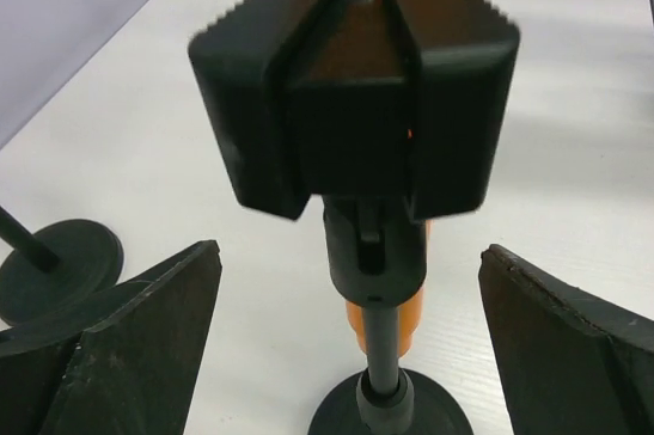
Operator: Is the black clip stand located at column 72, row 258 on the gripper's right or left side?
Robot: left
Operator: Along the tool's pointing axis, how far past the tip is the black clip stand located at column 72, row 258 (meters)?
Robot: 0.137
